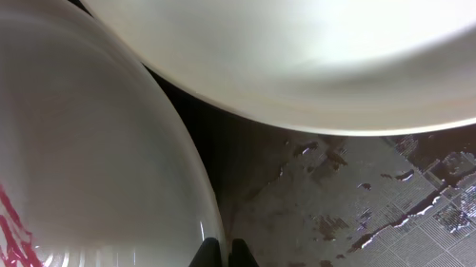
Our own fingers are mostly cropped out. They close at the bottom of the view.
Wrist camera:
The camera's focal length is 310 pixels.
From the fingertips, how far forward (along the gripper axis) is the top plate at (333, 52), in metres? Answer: 0.025 metres from the fingertips.
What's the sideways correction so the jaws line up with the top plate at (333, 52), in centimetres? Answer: Close to 3.3 centimetres right.
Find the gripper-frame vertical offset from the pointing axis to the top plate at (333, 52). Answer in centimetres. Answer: Move the gripper 5.7 centimetres up.
